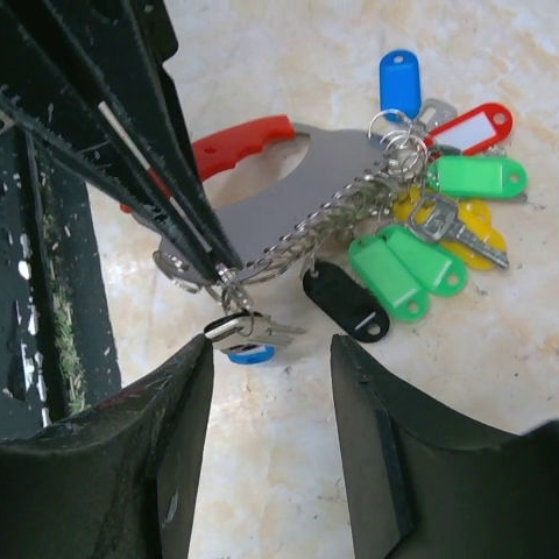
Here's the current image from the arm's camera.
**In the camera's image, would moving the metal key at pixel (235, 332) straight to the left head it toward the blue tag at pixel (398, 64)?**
no

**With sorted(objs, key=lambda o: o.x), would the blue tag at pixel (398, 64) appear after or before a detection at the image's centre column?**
after

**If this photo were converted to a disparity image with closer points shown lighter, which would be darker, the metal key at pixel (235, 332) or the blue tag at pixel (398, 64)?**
the blue tag

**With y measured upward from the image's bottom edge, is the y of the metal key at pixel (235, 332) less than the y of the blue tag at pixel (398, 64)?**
yes

